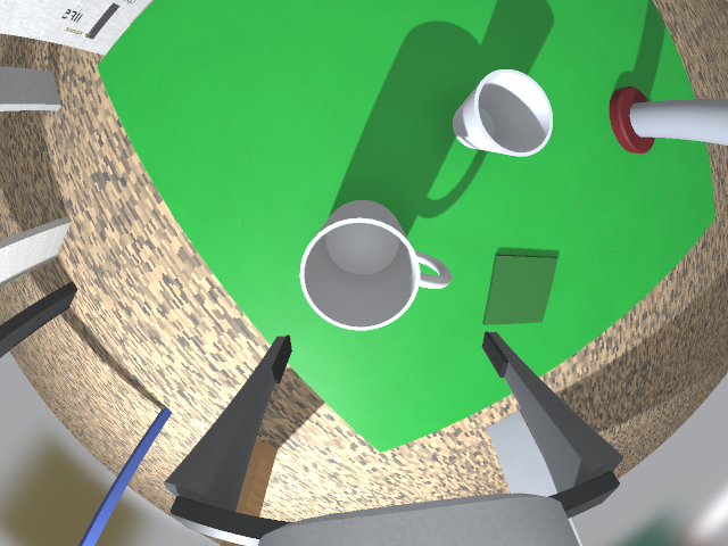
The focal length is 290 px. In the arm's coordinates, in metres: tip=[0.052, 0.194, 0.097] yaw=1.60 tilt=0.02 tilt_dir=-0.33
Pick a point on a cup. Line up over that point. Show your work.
Cup: pixel (505, 115)
Spot straight below the gripper: (377, 243)
Offset right in the image ≈ 0.121 m
Offset up in the image ≈ 0.135 m
Image right, in the arm's axes = (cos(yaw), sin(yaw)) = (cos(1.60), sin(1.60)) = (-0.029, 1.000)
Image up, in the arm's axes = (-sin(yaw), cos(yaw)) = (-1.000, -0.029)
Move = offset right × image right + offset up × image up = 0.121 × (-0.029, 1.000) + 0.135 × (-1.000, -0.029) = (-0.139, 0.117) m
Target = tip + move = (0.052, 0.194) + (-0.139, 0.117) = (-0.087, 0.311) m
Length of the move = √((-0.139)² + 0.117²) = 0.182 m
Lined up before moving (within 0.02 m)? 0.182 ≥ 0.02, so no
